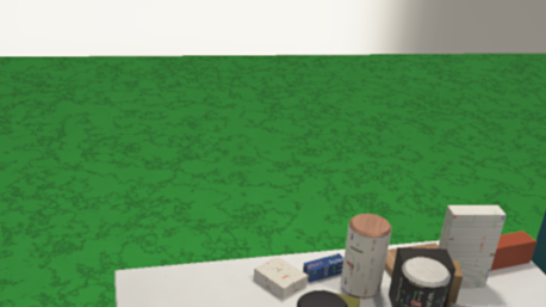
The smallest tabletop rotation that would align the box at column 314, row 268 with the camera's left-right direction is 28°.
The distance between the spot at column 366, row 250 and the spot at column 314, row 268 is 4 inches.
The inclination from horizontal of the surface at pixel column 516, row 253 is 90°.
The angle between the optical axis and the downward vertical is 65°.
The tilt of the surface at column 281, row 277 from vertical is 89°.
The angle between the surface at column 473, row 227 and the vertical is 0°.
